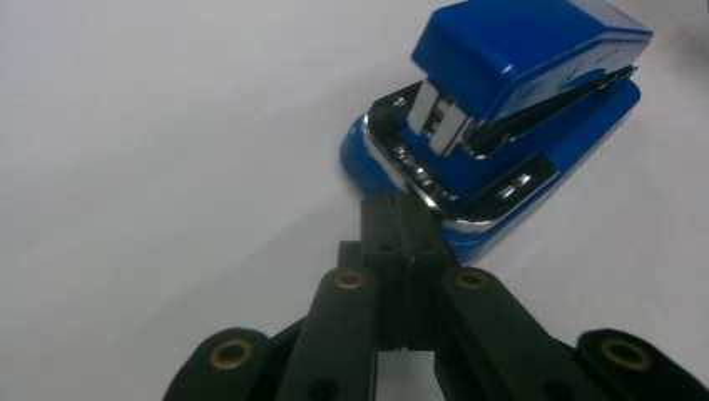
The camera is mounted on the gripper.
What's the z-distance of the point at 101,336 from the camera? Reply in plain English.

The point at 101,336 has a depth from the camera of 8 cm.

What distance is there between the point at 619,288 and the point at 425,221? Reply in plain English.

In the real scene, the point at 619,288 and the point at 425,221 are separated by 8 cm, point to point.

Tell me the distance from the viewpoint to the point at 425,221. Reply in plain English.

The depth at the point at 425,221 is 8 cm.

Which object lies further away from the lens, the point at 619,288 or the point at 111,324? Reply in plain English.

Of the point at 619,288 and the point at 111,324, the one sitting further away is the point at 619,288.

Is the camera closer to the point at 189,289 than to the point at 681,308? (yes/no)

Yes.

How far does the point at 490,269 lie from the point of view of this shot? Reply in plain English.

From the lens, the point at 490,269 is about 11 cm away.

